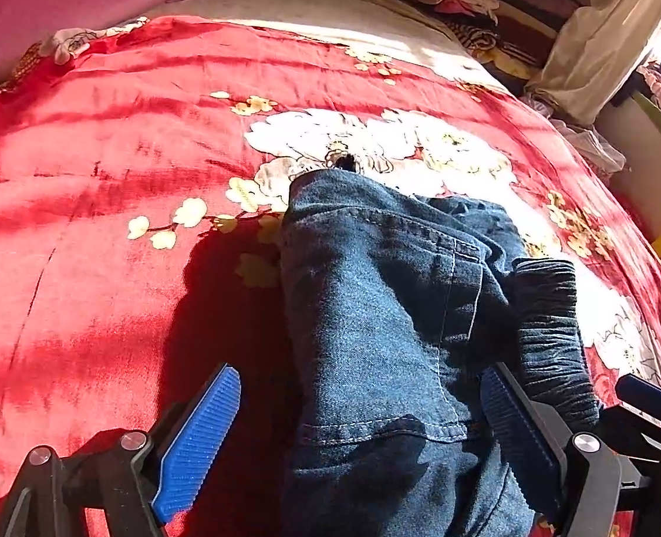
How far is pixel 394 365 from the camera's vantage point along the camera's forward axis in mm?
131

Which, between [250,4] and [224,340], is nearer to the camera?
[224,340]

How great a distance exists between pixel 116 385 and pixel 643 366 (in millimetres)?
408

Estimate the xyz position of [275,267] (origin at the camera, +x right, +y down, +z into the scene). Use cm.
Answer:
(-3.0, 0.0, 19.8)

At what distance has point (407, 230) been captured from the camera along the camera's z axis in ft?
0.523

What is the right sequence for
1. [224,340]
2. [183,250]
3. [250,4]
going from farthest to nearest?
[250,4], [183,250], [224,340]

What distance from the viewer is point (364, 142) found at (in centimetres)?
30.2

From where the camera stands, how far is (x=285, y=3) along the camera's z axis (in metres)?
0.699

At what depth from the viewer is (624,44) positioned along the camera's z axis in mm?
990

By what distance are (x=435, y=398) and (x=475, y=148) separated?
1.061 ft

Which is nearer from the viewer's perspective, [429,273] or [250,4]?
[429,273]

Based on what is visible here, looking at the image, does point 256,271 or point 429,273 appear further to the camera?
point 256,271

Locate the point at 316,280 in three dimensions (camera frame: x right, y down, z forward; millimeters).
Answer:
(-6, 4, 139)

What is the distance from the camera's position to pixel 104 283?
0.539 feet

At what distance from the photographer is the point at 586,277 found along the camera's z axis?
0.284m

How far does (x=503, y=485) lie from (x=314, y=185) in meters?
0.156

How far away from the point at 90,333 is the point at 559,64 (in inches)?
74.23

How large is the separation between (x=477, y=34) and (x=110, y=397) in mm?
1675

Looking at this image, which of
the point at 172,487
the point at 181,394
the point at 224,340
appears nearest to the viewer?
the point at 172,487

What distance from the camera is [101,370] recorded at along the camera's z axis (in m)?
0.138

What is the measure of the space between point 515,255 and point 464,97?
0.387 metres

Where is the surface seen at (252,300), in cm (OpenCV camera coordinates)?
(-4.0, 1.6, 18.2)

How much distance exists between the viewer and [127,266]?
174 mm
